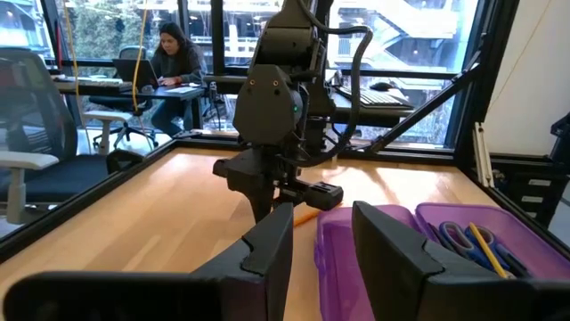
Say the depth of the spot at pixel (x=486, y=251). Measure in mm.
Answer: 378
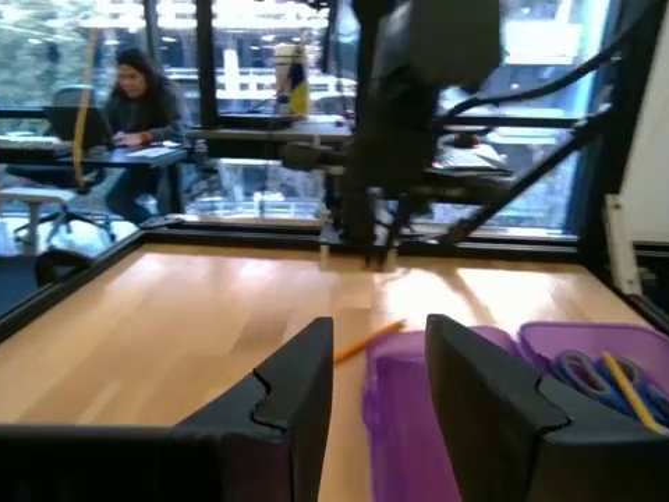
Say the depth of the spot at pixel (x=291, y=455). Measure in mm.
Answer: 61
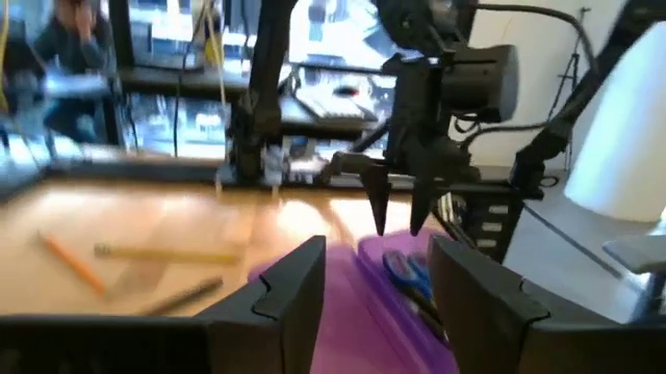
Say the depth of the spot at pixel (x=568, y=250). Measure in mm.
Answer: 2271
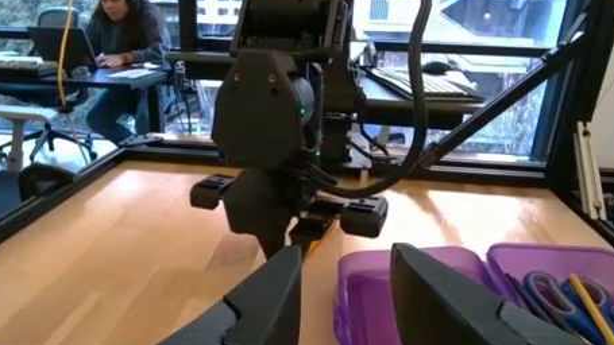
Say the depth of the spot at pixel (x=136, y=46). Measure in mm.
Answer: 2374
